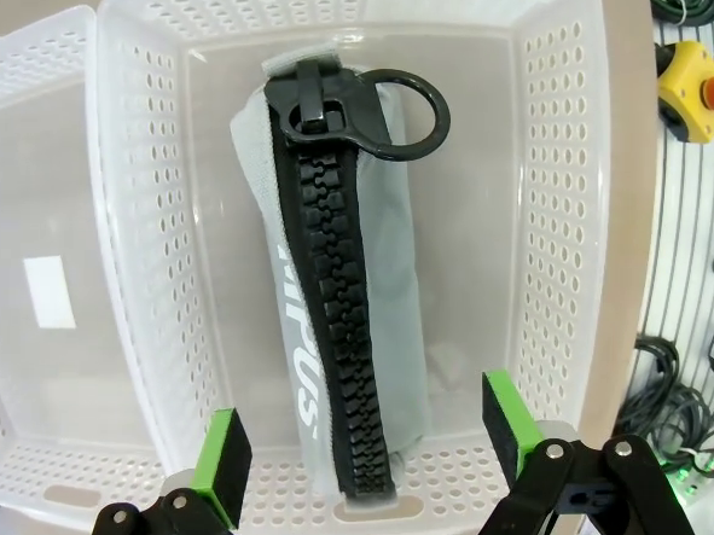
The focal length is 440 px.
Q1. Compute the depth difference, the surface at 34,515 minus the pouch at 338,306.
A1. 6 centimetres

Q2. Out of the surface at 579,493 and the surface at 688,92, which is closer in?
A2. The surface at 579,493

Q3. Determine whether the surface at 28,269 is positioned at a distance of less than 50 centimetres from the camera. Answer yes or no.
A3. Yes

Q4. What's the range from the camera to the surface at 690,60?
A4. 29 centimetres

